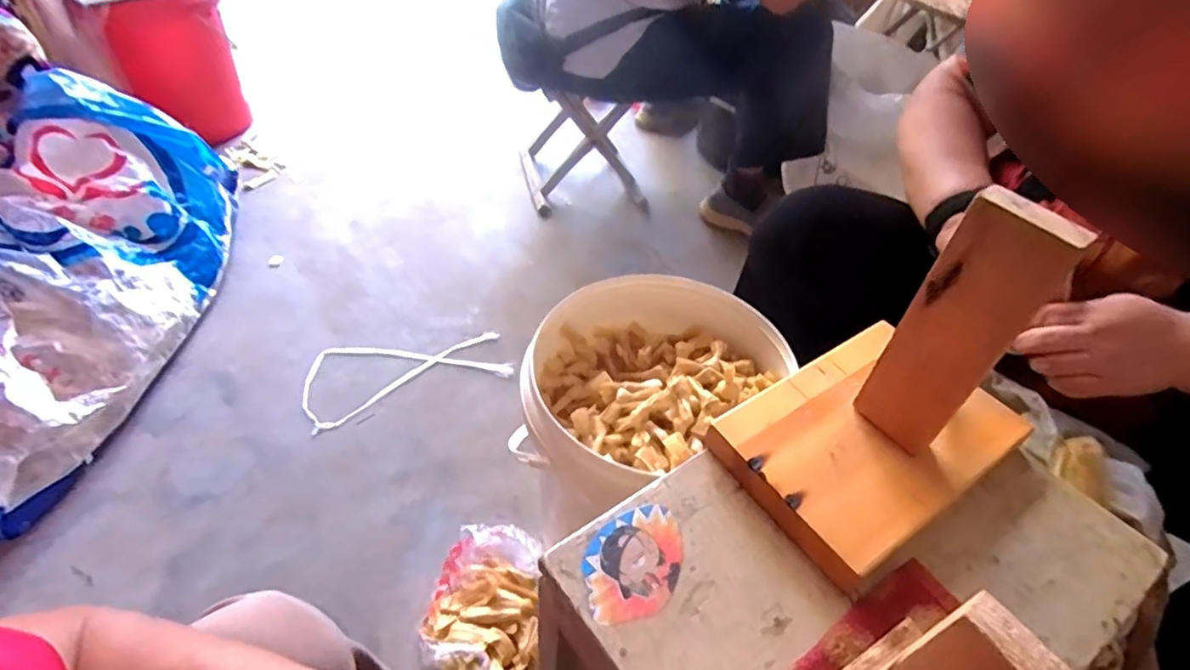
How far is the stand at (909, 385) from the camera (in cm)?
41.4
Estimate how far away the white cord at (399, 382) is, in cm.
112.3
